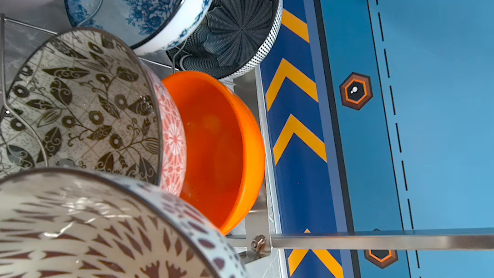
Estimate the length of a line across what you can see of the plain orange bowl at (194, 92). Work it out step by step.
True size ≈ 9.2 cm
Opposite edges: (207, 75), (231, 230)
Size in the image = sqrt((231 - 207)^2 + (230 - 75)^2) = 157 px
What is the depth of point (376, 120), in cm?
40.3
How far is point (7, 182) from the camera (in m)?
0.090
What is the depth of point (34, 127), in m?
0.184
